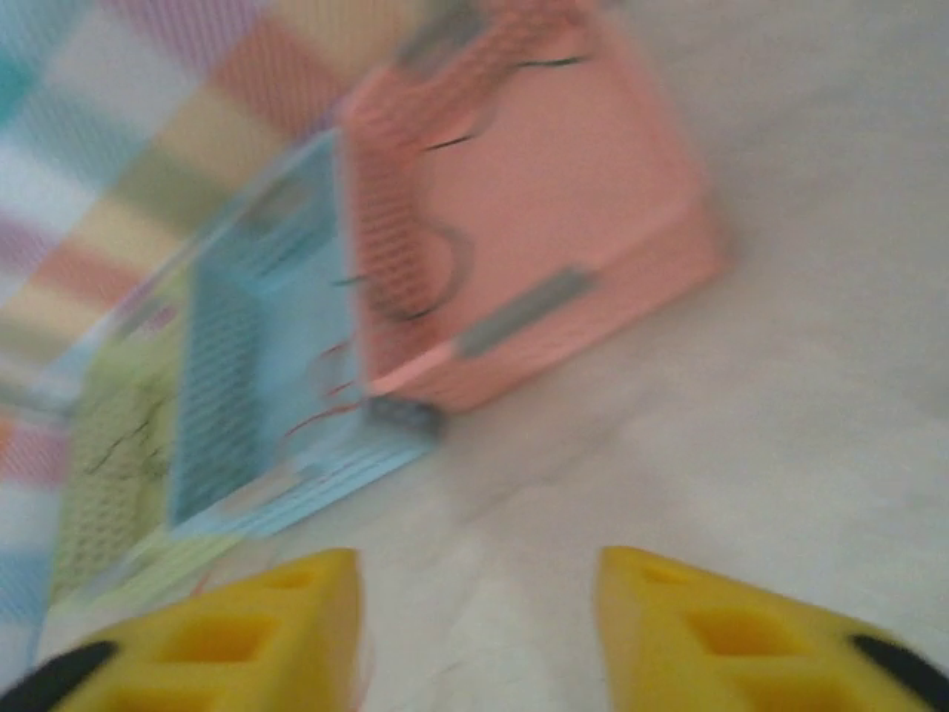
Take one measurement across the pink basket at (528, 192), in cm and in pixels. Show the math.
Actual size ~ 21.3 cm
Opposite edges: (356, 267), (662, 98)
Size in pixels = sqrt((662 - 356)**2 + (267 - 98)**2) = 350 px
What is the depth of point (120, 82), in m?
0.481
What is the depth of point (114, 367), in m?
0.672
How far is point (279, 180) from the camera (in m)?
0.519
